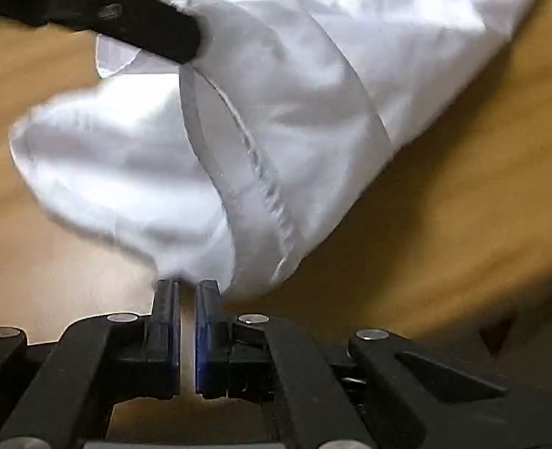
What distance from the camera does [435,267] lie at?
21.6 cm

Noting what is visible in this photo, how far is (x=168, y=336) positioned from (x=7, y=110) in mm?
301

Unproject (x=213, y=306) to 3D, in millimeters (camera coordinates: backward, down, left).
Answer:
(-112, 17, 13)

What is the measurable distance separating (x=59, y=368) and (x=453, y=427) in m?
0.06

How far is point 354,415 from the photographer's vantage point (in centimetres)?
6.8

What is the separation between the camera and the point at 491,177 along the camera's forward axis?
240 millimetres

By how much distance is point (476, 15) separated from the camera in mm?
302

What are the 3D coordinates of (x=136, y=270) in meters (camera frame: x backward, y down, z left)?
(-0.237, 0.021, 0.061)

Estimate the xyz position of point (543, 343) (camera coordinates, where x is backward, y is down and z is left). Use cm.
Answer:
(-89.1, 22.0, -48.3)

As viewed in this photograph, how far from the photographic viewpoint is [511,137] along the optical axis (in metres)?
0.25

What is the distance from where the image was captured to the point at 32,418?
0.06 metres

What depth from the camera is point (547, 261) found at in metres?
0.21

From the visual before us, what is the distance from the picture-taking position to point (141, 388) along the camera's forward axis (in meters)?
0.09

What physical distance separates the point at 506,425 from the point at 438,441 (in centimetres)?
1.1

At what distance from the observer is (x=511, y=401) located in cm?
7.0

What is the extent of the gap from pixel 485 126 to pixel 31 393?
0.25 metres
